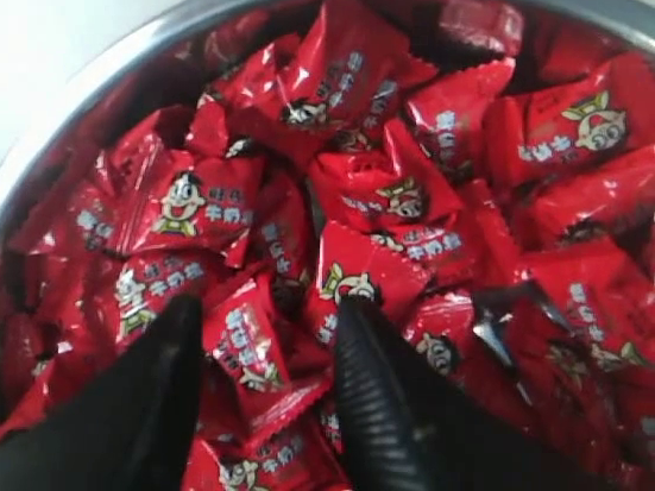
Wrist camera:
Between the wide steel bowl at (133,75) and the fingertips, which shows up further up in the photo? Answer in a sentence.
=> In the photo, the wide steel bowl at (133,75) appears further up.
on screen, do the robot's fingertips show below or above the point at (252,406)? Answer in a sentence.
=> The robot's fingertips appear above the point at (252,406) in the shot.
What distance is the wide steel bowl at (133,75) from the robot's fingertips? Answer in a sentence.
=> From the fingertips, the distance to the wide steel bowl comes to 0.078 m.
